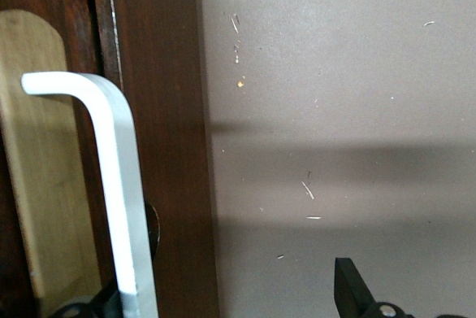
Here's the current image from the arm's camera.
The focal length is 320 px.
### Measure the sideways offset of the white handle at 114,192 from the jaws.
Estimate: 37 millimeters to the left.

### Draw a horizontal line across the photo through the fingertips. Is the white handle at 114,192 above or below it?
The white handle at 114,192 appears above the fingertips in the photo.

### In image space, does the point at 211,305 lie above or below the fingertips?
The point at 211,305 appears below the fingertips in the photo.

